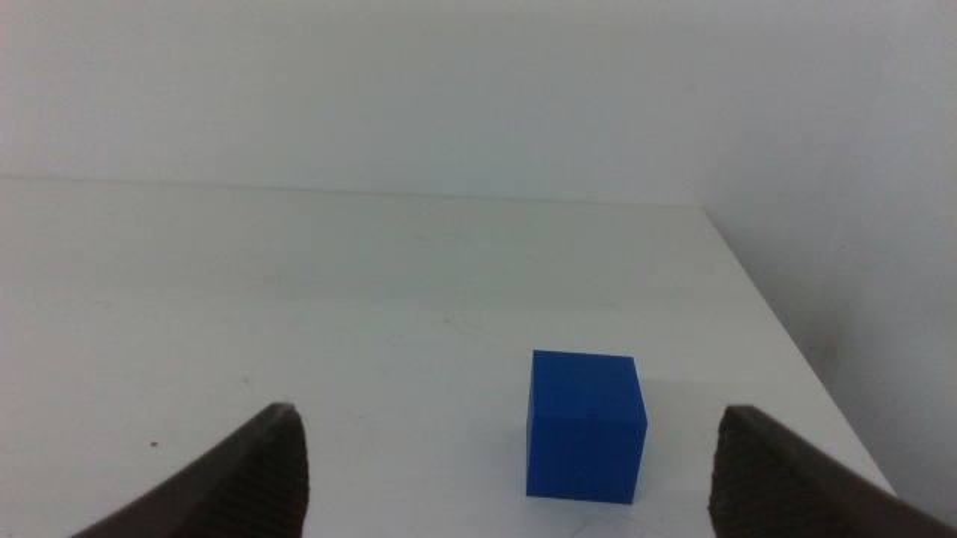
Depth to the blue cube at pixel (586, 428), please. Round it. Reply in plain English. Measured from the camera, the blue cube at pixel (586, 428) is 29cm away.
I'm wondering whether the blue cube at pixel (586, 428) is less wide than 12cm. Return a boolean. True
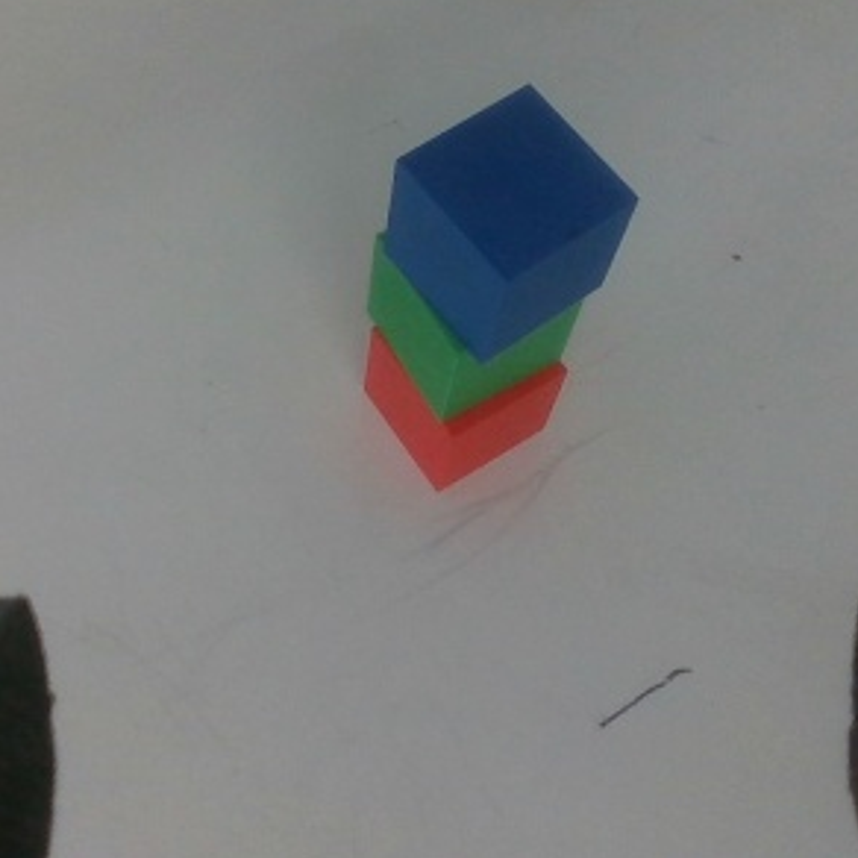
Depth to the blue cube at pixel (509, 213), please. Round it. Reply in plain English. Measured from the camera, the blue cube at pixel (509, 213) is 37cm away.
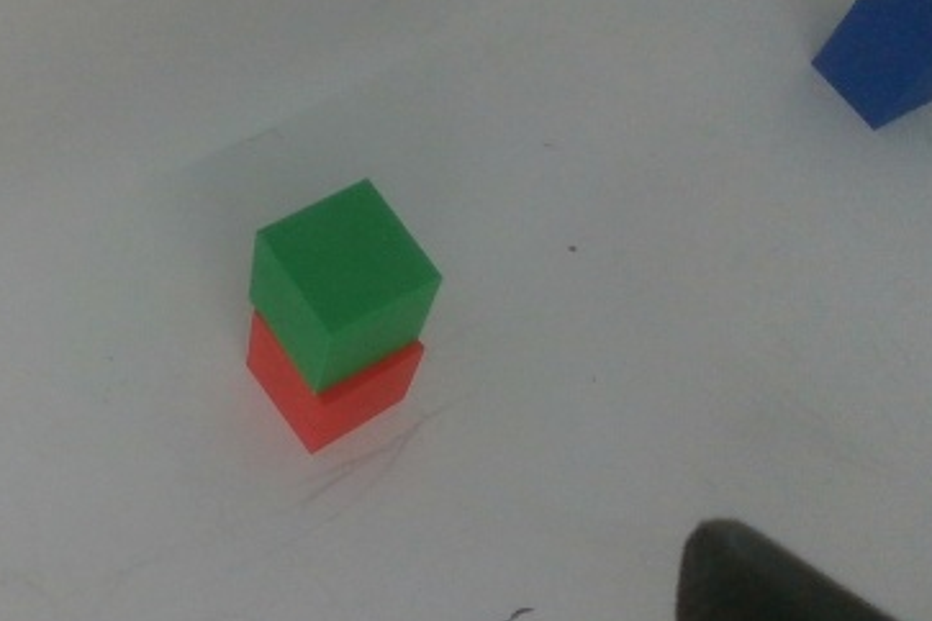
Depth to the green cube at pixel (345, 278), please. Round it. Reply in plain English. Measured from the camera, the green cube at pixel (345, 278) is 41cm away.
